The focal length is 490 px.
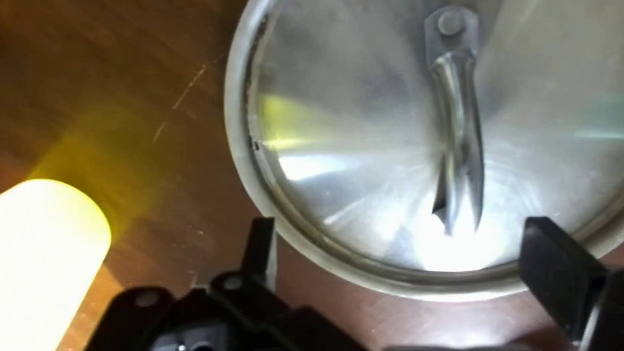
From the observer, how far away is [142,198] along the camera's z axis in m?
0.259

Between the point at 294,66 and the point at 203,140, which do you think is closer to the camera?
the point at 294,66

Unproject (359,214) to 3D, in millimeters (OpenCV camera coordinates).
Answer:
(22, 18, 229)

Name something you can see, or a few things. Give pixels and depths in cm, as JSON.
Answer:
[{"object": "round silver lid", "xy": [513, 111], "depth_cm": 20.5}]

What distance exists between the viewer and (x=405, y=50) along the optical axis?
0.639 ft

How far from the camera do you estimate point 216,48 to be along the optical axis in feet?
0.692

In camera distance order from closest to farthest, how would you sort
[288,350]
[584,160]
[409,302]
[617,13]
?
[288,350] → [617,13] → [584,160] → [409,302]

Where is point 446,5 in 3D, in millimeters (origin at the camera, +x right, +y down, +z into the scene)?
(50, -64, 187)

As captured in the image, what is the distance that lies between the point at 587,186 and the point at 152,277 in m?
0.231

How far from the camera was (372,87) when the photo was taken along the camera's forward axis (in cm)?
20.2

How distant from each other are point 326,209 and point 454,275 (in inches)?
2.75

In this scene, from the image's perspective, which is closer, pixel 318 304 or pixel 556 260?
pixel 556 260

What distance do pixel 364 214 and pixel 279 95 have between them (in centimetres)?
6.8

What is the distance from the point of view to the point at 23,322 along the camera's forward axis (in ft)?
0.671

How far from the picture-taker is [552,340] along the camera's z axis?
27.6cm

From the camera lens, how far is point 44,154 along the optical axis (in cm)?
25.1

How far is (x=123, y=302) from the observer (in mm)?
107

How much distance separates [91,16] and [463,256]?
198mm
